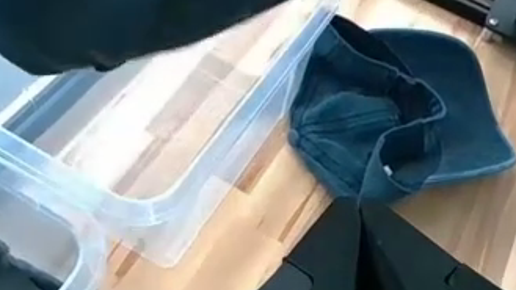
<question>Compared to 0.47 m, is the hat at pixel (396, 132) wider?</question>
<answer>no</answer>
